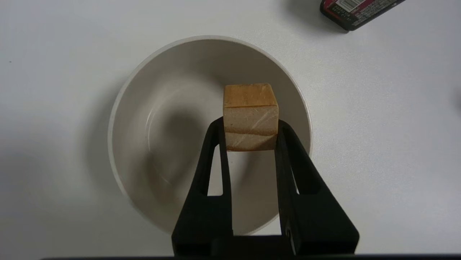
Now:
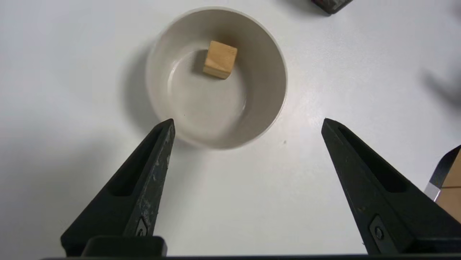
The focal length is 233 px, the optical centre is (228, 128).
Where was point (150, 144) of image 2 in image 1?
on the gripper
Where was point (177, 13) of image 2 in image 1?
[153, 39]
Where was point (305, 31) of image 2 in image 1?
[319, 54]
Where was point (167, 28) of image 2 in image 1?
[135, 69]
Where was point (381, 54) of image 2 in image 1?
[408, 76]
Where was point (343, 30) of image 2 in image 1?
[364, 50]
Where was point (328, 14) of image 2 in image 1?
[346, 31]
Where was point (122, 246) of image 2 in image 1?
on the gripper
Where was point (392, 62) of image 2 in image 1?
[421, 85]
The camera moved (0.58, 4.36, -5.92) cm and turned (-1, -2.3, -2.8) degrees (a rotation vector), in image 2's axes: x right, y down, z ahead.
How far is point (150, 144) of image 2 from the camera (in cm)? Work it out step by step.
Match in image 1: it moves with the camera, so can't triangulate
Depth by eye: about 9.9 cm
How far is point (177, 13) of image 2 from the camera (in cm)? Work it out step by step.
Match in image 1: (153, 39)
Lens distortion: small
Corrected for the turn = (153, 39) rotated by (1, 2.3, 2.8) degrees = (167, 32)
Parallax in y = 32 - 13 = 19 px
Pixels from centre = 32 - 128 = -96 px
Depth = (focal length * move down - pixels from centre * move ahead) / parallax = (233 * 4.36 - (-96) * (-5.92)) / 19 = (1015.88 - 568.32) / 19 = 447.56 / 19 = 23.6 cm
